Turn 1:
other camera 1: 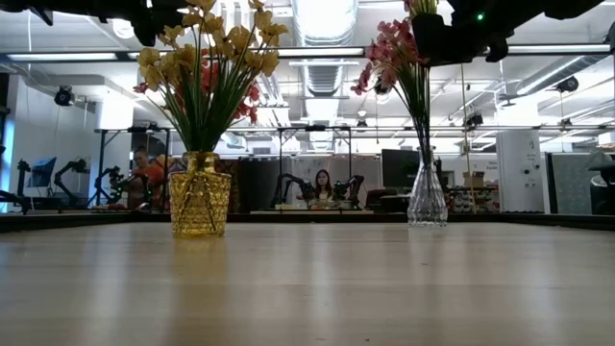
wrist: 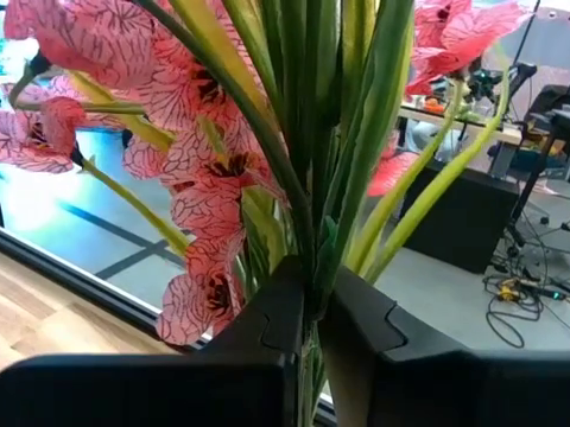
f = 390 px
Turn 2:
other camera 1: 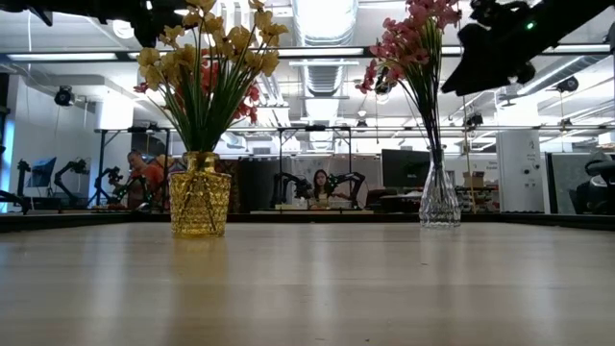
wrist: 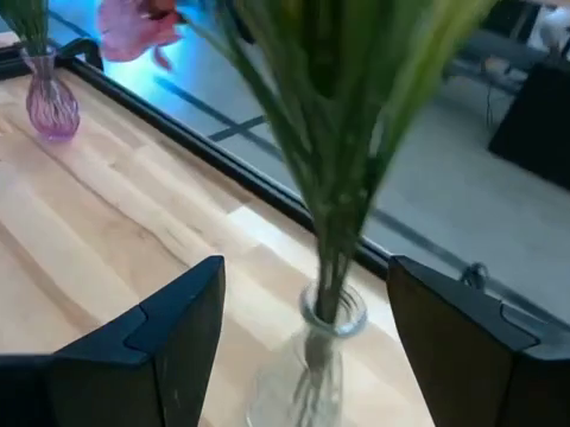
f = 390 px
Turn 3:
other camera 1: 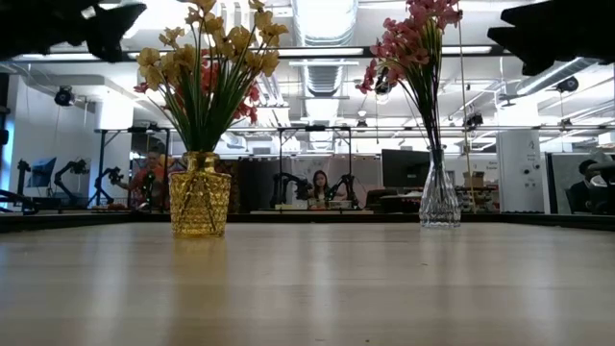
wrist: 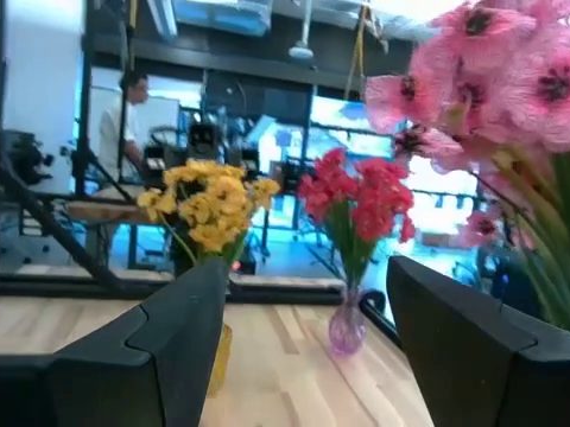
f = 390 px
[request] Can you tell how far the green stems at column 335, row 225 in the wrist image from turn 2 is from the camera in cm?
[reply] 14
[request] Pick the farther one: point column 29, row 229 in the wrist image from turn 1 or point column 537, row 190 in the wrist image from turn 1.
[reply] point column 537, row 190 in the wrist image from turn 1
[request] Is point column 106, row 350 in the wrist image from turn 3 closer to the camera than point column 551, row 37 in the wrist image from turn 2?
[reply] yep
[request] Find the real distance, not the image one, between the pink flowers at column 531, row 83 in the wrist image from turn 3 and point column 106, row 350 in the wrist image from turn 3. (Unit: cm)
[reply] 16
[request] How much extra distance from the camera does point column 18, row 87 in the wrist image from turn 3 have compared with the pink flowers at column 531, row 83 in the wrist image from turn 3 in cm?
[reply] 344
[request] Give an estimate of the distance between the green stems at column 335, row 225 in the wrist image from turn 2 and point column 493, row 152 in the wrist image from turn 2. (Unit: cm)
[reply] 264
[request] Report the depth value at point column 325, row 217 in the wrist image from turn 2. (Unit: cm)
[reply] 14
